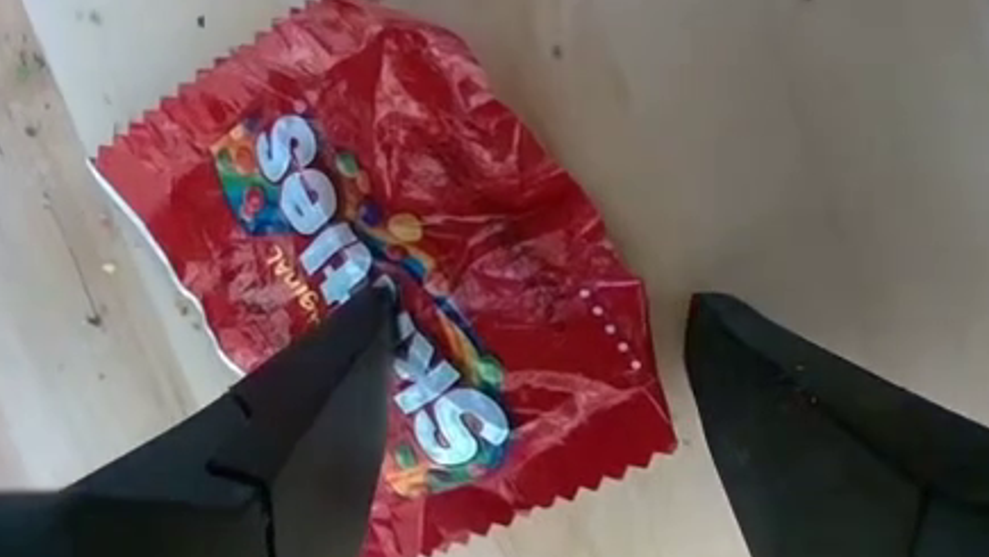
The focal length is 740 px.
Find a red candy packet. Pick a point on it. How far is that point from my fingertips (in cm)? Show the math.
Where the fingertips would meet: pixel (564, 340), depth ≈ 10.9 cm
Red candy packet: pixel (337, 173), depth ≈ 10.1 cm
Ahead = object depth - fingertip depth = 10.1 - 10.9 = -0.8 cm
Right of the fingertips ≈ -3.1 cm
Down from the fingertips ≈ -2.4 cm
Straight-line distance = sqrt(ahead^2 + right^2 + down^2) = sqrt((-0.8)^2 + (-3.1)^2 + (-2.4)^2) = 4.0 cm
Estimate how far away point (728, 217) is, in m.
0.091
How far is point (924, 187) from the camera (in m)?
0.084
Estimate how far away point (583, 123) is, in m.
0.094
